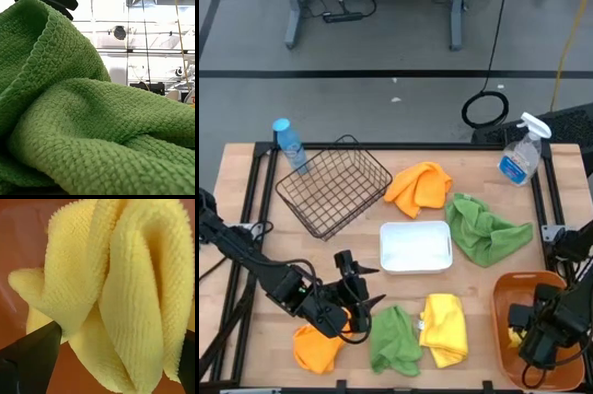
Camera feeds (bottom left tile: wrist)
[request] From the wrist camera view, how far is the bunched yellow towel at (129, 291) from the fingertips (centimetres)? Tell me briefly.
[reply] The distance from the fingertips to the bunched yellow towel at (129, 291) is 4.3 centimeters.
